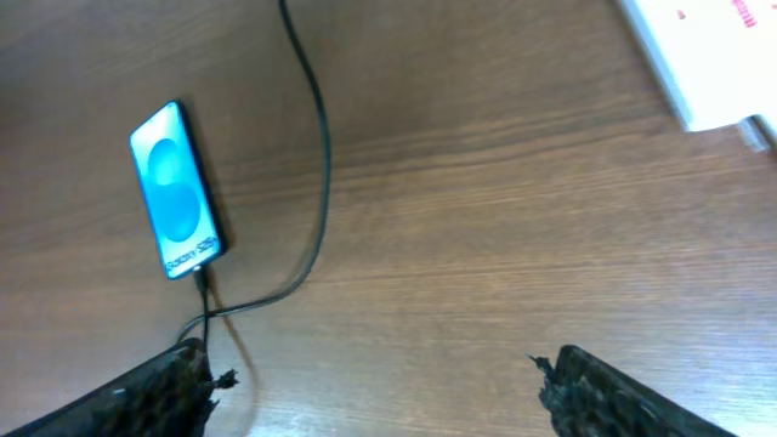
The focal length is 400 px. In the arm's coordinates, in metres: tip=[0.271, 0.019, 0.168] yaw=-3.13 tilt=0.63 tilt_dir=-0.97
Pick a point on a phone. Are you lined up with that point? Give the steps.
Phone: at (190, 242)
Going straight down, the gripper lands at: (489, 292)
Offset right in the picture ≈ -0.262 m
Offset up in the picture ≈ 0.034 m
Picture right, in the arm's axes = (cos(yaw), sin(yaw)) = (cos(-3.13), sin(-3.13)) = (-1.000, -0.012)
Picture up, in the arm's axes = (-sin(yaw), cos(yaw)) = (0.012, -1.000)
Move = offset right × picture right + offset up × picture up = -0.262 × (-1.000, -0.012) + 0.034 × (0.012, -1.000) = (0.262, -0.031) m
New position = tip + move = (0.271, 0.019) + (0.262, -0.031) = (0.533, -0.012) m
Distance to move = √(0.262² + (-0.031)²) = 0.264 m
Lined up (within 0.02 m)? 0.264 ≥ 0.02, so no
